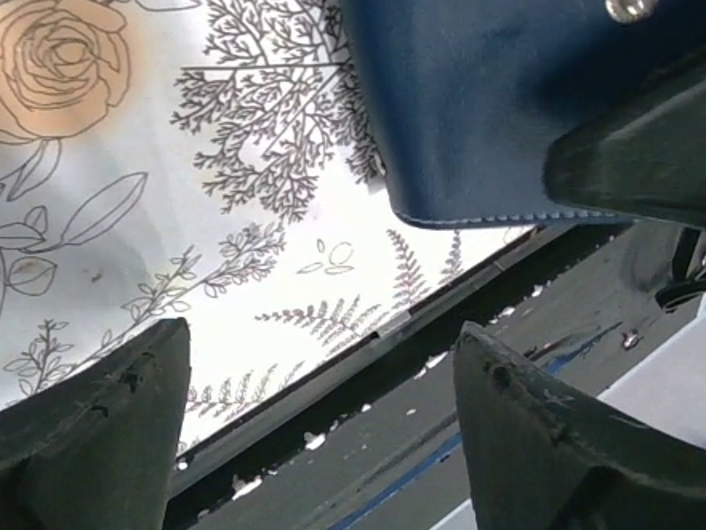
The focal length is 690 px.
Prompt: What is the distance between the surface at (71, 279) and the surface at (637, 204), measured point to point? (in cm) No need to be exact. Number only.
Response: 11

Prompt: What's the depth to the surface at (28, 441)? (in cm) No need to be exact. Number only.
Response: 8

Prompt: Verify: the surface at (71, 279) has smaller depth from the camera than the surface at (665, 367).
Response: yes

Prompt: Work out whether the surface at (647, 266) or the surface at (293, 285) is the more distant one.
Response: surface at (647, 266)

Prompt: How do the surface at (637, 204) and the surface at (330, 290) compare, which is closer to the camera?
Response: surface at (637, 204)

